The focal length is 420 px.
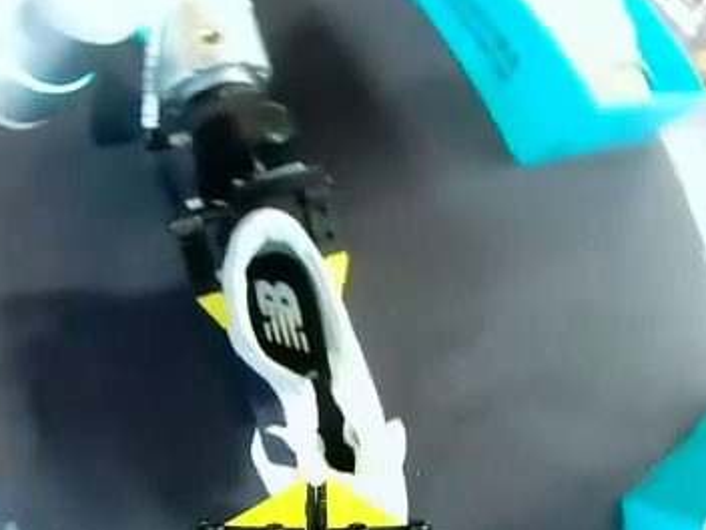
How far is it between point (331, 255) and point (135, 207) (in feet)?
0.65

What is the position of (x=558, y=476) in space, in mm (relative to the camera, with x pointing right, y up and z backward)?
(230, -218, -376)

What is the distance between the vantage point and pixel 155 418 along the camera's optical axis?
0.32 meters

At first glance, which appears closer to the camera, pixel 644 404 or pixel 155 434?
pixel 155 434

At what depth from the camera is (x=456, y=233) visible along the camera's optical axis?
0.41 metres

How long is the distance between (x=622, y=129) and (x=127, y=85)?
1.860 feet

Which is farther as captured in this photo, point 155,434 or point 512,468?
point 512,468

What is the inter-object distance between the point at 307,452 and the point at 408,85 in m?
0.39

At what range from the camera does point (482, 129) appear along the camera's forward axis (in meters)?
0.45

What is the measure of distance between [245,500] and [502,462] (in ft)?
0.83

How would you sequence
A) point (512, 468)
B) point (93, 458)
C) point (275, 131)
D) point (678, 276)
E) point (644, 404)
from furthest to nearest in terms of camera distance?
point (678, 276) > point (644, 404) > point (512, 468) > point (93, 458) > point (275, 131)

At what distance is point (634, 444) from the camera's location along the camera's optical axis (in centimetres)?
40.1

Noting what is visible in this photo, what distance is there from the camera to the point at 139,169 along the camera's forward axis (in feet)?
1.22

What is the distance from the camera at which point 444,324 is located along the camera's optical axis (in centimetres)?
38.9

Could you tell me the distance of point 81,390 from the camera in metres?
0.32

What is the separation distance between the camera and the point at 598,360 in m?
0.41

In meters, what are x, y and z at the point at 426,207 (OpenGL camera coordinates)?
(0.073, 0.058, -0.413)

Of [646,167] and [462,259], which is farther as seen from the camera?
[646,167]

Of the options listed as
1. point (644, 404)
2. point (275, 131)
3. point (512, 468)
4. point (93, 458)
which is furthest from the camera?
point (644, 404)

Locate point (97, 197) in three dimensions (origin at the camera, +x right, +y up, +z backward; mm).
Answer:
(-249, 75, -359)

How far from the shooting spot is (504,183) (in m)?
0.44

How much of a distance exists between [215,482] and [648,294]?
0.55 m

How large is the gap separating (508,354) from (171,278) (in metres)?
0.33
